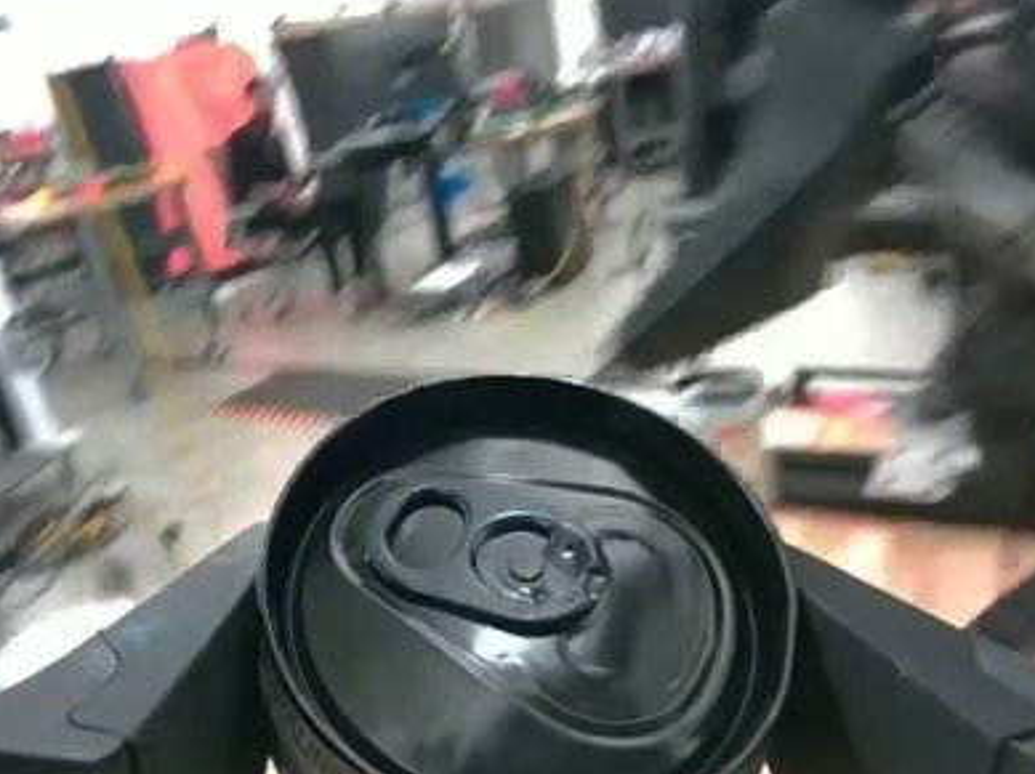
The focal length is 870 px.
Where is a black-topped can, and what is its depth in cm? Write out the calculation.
Position in the image: (533, 594)
Opposite edges: (267, 631), (791, 631)
Size in the image = 791 − 267 = 524 px
Physical size ≈ 5.3 cm
Depth = focal length × physical size ÷ size in the image = 870 × 5.3 ÷ 524 = 8.8 cm
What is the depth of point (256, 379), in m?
4.070
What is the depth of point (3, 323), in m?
3.206
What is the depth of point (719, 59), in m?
0.189
